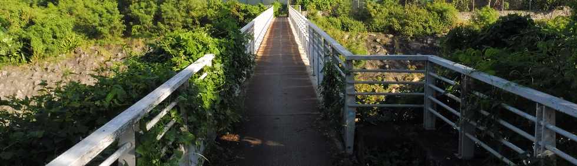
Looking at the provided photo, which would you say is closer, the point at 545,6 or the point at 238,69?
the point at 238,69

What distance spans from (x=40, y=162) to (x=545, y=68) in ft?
11.1

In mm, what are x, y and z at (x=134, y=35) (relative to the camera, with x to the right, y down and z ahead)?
(-14500, -4464, 48719)

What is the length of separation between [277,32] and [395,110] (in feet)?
75.3

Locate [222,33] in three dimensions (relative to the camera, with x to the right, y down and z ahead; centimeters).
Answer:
(-102, -78, 806)

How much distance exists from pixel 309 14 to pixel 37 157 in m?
49.5

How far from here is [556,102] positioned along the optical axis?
9.88 feet

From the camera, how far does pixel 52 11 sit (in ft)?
161

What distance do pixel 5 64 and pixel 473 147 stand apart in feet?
122

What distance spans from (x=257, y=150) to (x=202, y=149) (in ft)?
3.02

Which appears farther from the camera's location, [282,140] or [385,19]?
[385,19]

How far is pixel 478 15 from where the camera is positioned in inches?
1668

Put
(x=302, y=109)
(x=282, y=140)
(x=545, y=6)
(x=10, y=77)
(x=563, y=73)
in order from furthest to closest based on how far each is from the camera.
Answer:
(x=545, y=6)
(x=10, y=77)
(x=302, y=109)
(x=282, y=140)
(x=563, y=73)

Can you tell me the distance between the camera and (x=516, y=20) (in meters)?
8.00

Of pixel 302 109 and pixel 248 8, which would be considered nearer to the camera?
pixel 302 109

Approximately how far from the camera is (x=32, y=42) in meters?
37.8

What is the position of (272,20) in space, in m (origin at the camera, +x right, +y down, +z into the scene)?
(-1.41, -5.66, 46.69)

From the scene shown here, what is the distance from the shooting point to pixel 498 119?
12.8 feet

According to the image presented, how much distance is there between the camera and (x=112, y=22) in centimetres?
5109

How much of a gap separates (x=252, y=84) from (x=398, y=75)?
62.6 ft

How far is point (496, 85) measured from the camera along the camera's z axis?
3.82 meters

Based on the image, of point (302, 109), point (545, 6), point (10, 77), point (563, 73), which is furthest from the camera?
point (545, 6)

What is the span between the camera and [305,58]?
13680 millimetres
